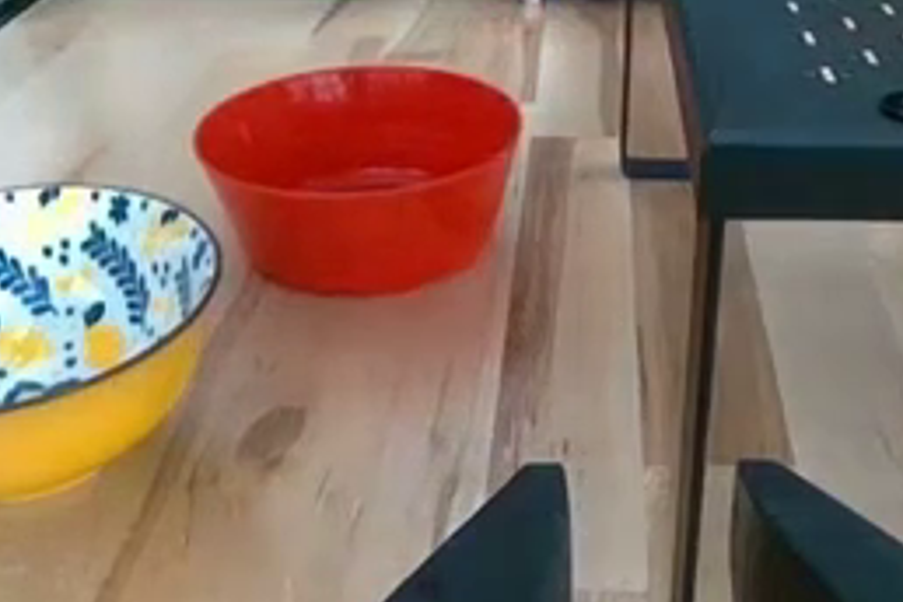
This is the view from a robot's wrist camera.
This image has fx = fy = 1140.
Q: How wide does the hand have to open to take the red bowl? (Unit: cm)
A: 10 centimetres
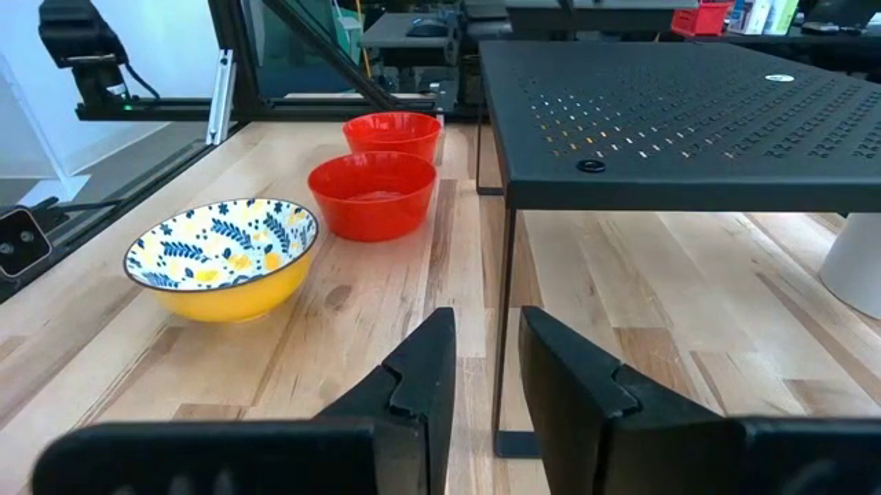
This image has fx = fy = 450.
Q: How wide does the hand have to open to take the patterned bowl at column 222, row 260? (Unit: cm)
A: 11 centimetres
